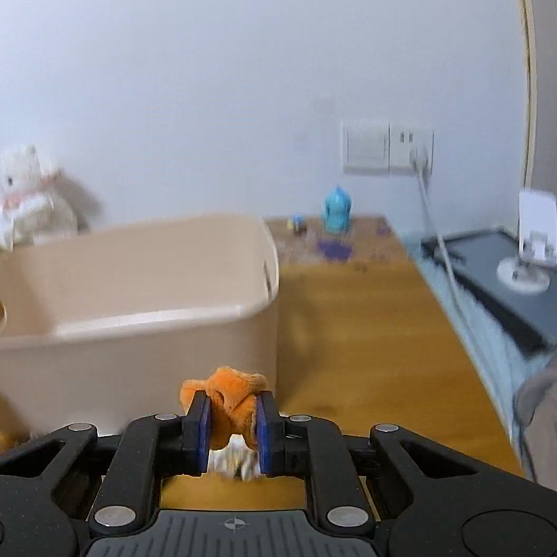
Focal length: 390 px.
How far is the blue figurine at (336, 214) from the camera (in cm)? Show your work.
True size: about 7.7 cm
Opposite edges: (335, 233), (339, 186)
Size in the image = sqrt((339 - 335)^2 + (233 - 186)^2) = 47 px
Distance from the camera = focal length * true size / size in the image = 390 * 7.7 / 47 = 63.9 cm
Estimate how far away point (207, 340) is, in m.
0.243
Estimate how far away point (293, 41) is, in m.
0.531
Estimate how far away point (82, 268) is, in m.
0.426
